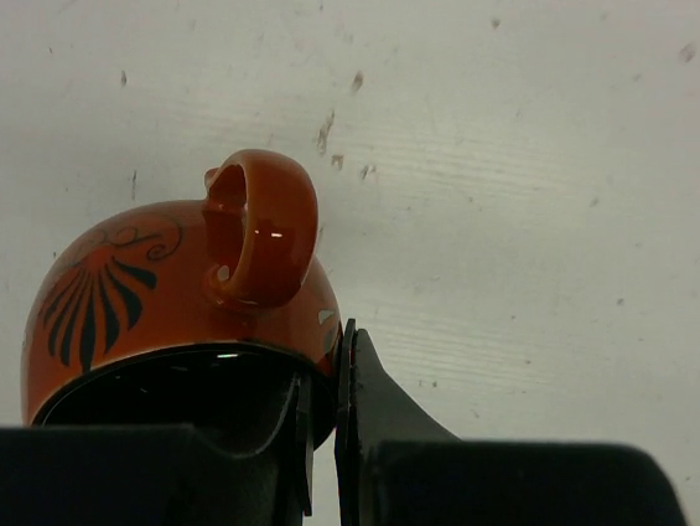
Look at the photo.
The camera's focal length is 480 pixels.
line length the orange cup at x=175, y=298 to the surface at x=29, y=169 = 166 millimeters
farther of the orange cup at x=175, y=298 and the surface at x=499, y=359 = The surface at x=499, y=359
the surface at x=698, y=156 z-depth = 245 millimeters
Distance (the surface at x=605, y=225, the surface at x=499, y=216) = 57 millimeters
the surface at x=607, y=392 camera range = 270 millimeters
